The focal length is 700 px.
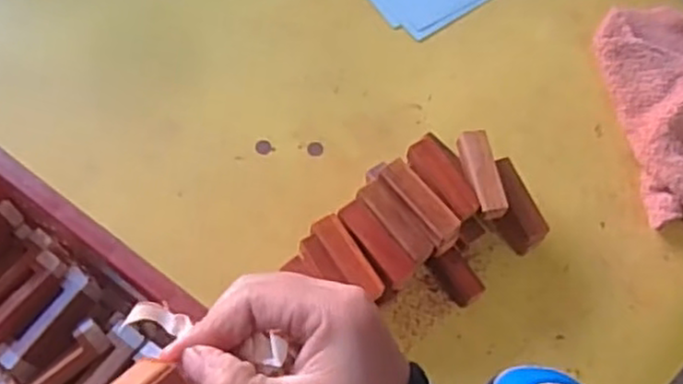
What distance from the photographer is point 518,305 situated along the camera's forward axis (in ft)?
2.048

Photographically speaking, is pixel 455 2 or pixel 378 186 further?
pixel 455 2

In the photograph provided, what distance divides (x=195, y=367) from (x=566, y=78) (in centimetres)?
57.3

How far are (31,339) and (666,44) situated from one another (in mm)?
659

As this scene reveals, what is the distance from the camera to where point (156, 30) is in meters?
0.726

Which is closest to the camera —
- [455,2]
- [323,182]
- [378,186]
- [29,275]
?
[29,275]

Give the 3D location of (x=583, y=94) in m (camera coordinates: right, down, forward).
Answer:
(0.245, -0.099, 0.718)

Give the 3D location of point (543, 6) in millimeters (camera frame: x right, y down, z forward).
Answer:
(220, -203, 769)

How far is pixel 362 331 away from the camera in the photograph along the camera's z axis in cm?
26.4

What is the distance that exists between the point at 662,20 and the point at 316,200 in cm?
42.2

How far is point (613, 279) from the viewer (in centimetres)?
64.0

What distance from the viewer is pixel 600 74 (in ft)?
2.373

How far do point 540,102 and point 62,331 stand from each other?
1.625 feet

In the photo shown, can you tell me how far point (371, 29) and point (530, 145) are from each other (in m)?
0.204

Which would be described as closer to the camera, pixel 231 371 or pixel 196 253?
pixel 231 371

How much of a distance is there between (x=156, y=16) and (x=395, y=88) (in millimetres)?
266

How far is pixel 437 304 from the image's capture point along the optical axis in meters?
0.625

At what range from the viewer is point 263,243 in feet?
2.073

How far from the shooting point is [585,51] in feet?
2.430

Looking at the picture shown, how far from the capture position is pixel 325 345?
10.42 inches

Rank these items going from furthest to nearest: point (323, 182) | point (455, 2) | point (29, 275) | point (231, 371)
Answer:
point (455, 2), point (323, 182), point (29, 275), point (231, 371)

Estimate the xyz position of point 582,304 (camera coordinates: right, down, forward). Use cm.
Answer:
(21.0, 9.8, 62.9)

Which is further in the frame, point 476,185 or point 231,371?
point 476,185
